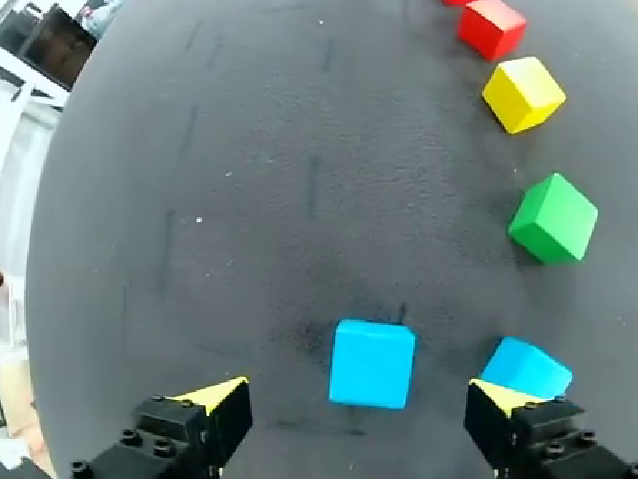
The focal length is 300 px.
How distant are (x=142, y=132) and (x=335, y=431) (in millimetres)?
230

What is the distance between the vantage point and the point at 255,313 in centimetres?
14.8

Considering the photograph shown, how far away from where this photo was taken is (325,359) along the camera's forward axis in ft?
0.455

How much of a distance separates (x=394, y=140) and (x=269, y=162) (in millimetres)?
67

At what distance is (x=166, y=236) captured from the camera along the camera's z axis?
16.4 cm

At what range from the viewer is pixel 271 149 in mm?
160

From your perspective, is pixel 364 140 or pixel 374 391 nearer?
pixel 374 391

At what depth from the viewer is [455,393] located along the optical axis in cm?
12.4

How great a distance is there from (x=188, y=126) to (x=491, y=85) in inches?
7.18

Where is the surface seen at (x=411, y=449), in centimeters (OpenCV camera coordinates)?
(4.5, 10.9, 12.3)

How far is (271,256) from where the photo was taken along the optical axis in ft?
0.494

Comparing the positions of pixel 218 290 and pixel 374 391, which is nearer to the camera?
pixel 374 391

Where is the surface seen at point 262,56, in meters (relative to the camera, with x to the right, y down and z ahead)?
(-0.041, -0.123, 0.174)

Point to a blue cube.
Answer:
(372,363)

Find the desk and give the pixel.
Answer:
(245, 182)

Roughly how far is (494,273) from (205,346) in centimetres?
15.7

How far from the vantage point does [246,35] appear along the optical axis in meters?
0.181

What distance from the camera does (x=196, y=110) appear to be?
175 millimetres
